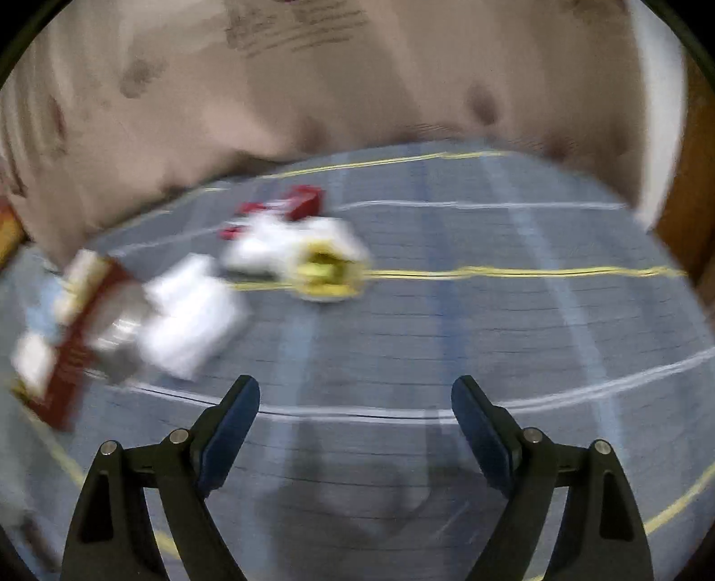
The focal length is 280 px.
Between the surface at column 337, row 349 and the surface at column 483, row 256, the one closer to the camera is the surface at column 337, row 349.
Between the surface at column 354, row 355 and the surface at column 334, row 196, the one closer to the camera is the surface at column 354, row 355.
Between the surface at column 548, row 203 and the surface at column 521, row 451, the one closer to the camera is the surface at column 521, row 451.
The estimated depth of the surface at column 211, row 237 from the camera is 310 mm.
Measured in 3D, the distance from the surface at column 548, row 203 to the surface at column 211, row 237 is 406 mm.
